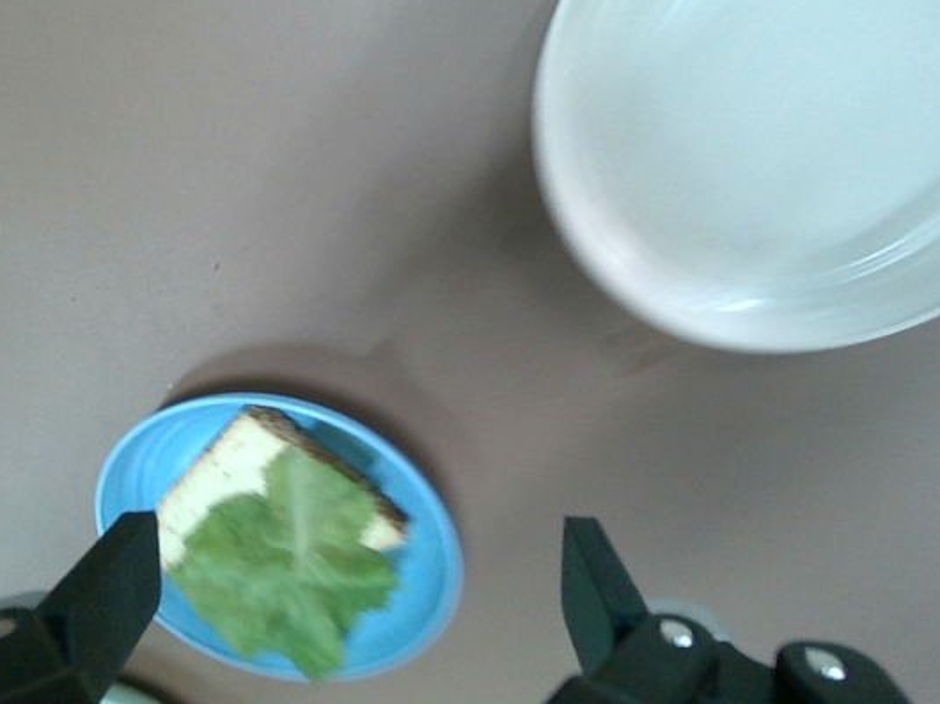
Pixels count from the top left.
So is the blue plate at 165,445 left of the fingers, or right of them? left
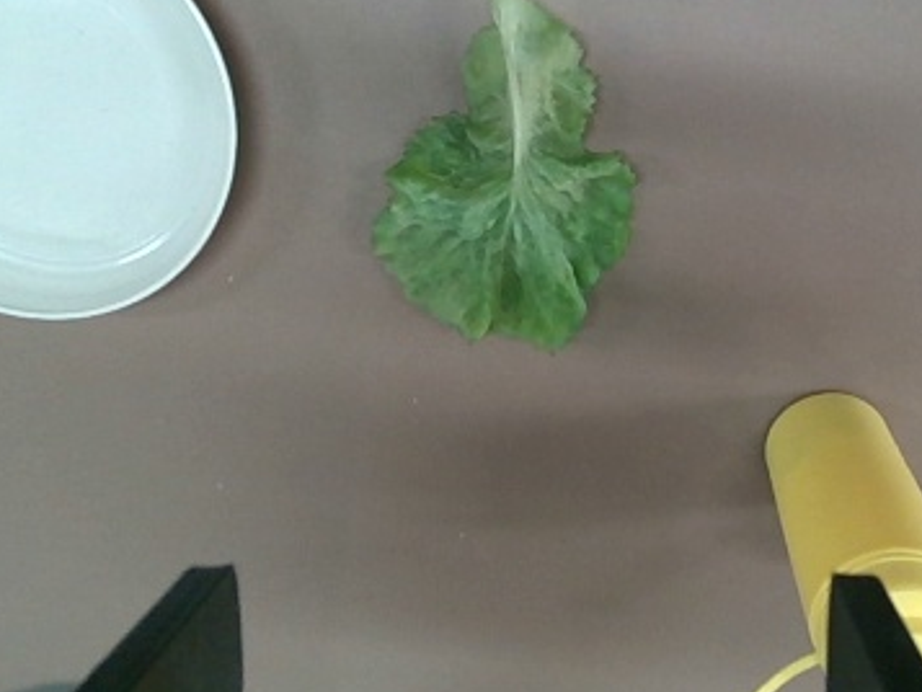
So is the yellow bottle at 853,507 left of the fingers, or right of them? right
